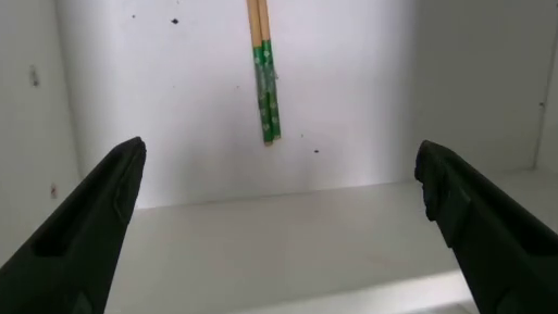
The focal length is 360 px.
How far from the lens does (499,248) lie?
8.1 centimetres

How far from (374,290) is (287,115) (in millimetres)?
144

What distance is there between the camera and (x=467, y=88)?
11.70 inches

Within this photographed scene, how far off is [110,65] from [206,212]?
0.401ft

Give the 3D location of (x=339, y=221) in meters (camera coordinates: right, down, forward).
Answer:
(0.039, 0.042, 0.233)

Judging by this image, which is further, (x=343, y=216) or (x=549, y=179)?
(x=549, y=179)

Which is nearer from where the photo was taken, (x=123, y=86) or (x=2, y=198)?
(x=2, y=198)

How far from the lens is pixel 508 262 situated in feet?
0.258

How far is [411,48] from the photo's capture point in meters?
0.277

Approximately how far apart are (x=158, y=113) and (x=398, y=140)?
189 mm

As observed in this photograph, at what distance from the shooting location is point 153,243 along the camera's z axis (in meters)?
0.206

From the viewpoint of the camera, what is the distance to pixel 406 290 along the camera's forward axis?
163 mm

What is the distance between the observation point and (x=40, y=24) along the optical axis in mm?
187

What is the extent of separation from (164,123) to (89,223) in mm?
182

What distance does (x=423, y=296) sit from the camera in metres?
0.165

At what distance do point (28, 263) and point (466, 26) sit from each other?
0.317 metres

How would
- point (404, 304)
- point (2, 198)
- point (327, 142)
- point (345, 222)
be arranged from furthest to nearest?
point (327, 142)
point (345, 222)
point (404, 304)
point (2, 198)

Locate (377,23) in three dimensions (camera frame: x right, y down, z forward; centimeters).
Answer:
(7.3, -9.9, 26.6)

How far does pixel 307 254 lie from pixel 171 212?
0.111 m

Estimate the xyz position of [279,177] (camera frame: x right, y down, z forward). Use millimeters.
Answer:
(-1, 16, 273)

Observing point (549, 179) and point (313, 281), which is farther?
point (549, 179)

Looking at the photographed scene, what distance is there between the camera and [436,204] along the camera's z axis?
0.361 ft

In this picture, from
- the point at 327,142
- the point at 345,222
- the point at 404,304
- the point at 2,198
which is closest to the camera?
the point at 2,198
